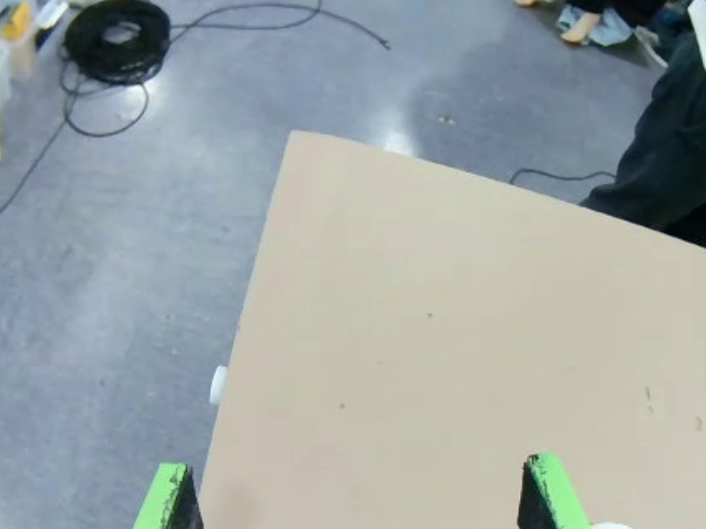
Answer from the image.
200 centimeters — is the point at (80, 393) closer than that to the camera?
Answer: yes
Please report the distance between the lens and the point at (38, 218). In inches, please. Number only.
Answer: 56.6
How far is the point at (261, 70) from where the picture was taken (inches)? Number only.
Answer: 71.6
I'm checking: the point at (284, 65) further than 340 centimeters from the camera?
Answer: no
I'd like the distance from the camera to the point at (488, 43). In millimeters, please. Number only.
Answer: 2129
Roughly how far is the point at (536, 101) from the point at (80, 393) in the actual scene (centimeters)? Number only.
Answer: 171.2
